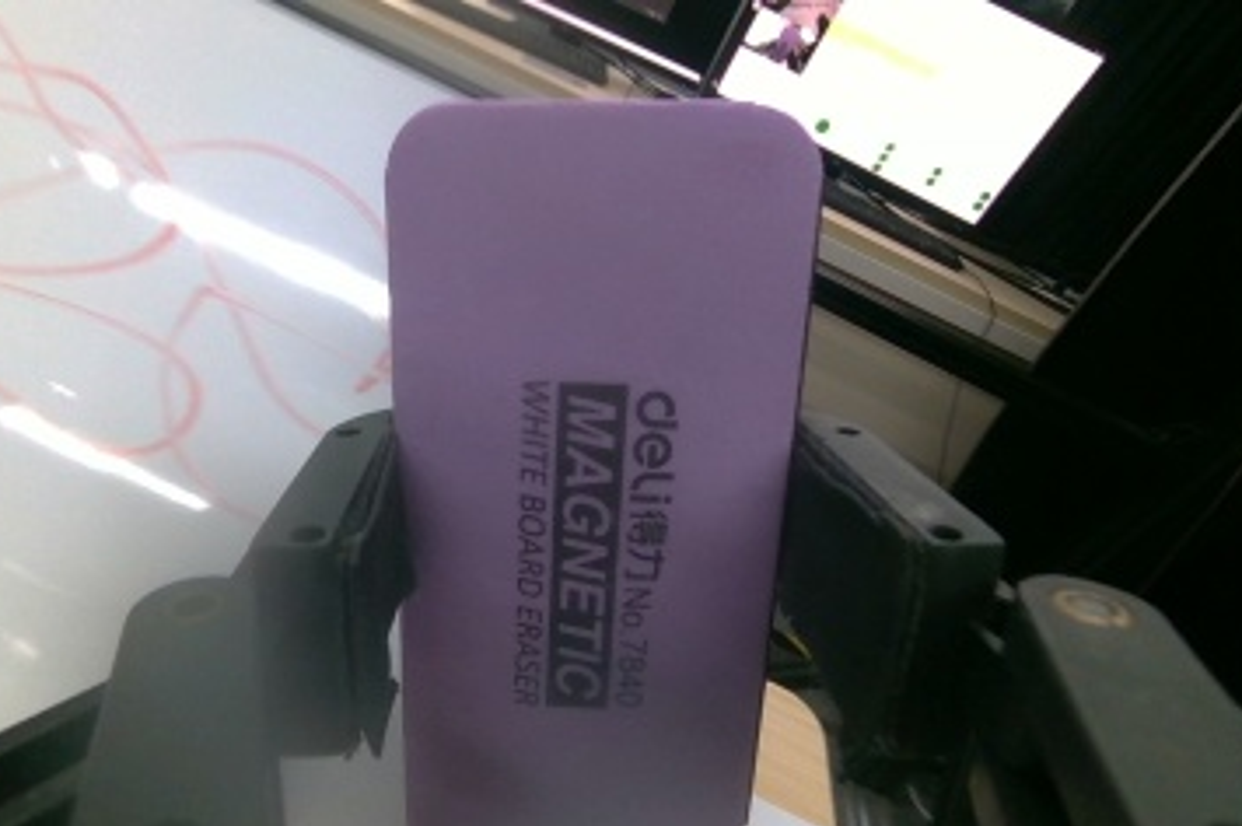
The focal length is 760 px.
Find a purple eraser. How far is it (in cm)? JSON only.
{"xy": [607, 222], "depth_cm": 8.1}
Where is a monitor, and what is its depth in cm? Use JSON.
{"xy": [925, 85], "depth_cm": 141.1}
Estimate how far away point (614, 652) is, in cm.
9.2
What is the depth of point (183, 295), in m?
0.156
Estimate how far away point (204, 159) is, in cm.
16.1
